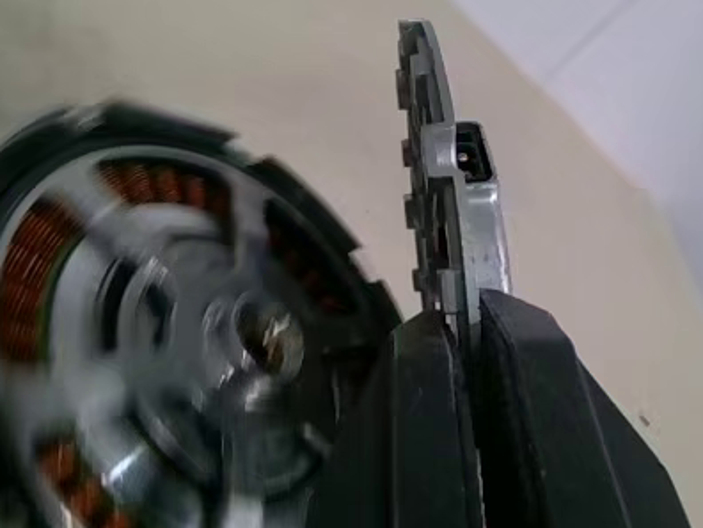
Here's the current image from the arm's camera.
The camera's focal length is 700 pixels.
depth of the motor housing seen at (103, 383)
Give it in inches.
4.3 in
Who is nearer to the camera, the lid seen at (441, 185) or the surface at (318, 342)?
the lid seen at (441, 185)
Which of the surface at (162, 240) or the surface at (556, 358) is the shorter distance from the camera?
the surface at (556, 358)
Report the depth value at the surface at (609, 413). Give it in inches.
2.6 in
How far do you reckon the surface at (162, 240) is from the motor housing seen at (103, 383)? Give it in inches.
1.2 in
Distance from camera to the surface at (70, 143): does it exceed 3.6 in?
yes
